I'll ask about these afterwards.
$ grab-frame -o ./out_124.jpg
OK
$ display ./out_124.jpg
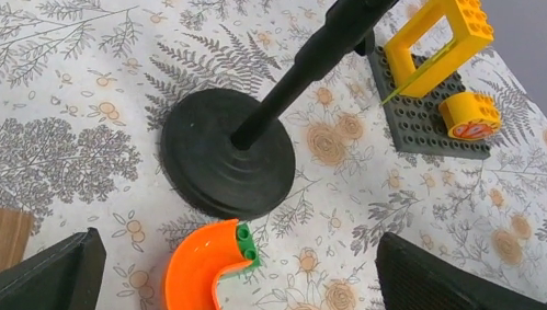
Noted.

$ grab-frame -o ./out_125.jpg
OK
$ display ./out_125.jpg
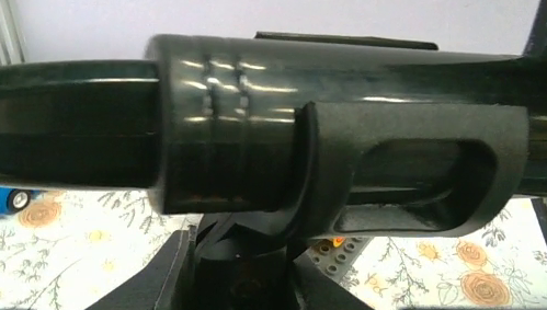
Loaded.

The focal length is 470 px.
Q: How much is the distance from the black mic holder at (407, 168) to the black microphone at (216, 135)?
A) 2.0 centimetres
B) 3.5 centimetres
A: B
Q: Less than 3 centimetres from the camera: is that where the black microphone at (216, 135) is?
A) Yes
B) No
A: B
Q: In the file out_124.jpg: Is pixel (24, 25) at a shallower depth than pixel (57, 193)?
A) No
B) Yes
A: A
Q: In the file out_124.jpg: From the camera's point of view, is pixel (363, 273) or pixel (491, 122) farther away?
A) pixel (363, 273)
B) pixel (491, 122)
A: B
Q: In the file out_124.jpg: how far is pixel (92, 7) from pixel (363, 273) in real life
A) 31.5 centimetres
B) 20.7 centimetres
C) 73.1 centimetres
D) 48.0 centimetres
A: A
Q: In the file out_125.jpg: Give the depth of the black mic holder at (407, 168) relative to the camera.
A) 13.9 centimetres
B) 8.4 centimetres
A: B
